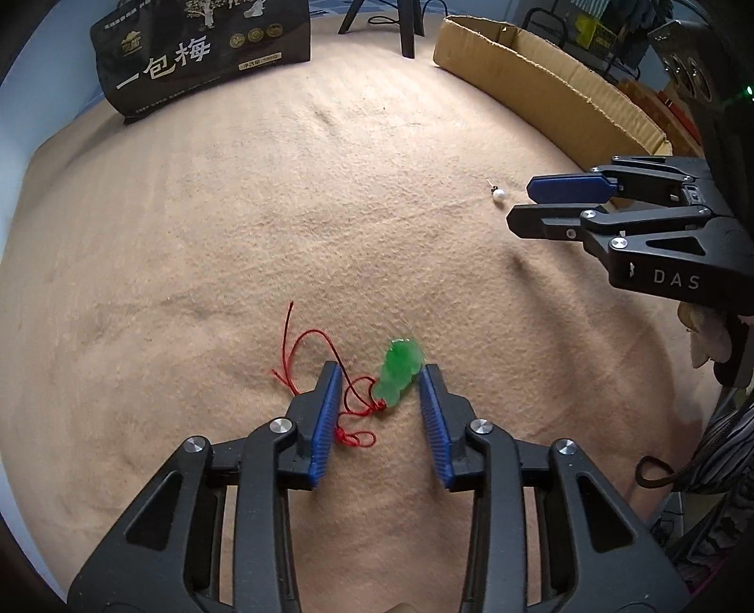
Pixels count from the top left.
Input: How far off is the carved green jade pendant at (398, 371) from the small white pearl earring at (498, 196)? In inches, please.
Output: 5
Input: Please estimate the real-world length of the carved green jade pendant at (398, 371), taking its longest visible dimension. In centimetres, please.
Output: 3
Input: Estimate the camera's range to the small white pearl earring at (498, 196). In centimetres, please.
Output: 16
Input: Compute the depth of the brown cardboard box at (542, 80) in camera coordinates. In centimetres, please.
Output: 16
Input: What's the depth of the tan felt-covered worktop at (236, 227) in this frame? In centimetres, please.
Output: 14
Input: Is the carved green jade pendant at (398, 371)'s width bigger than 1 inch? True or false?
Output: false
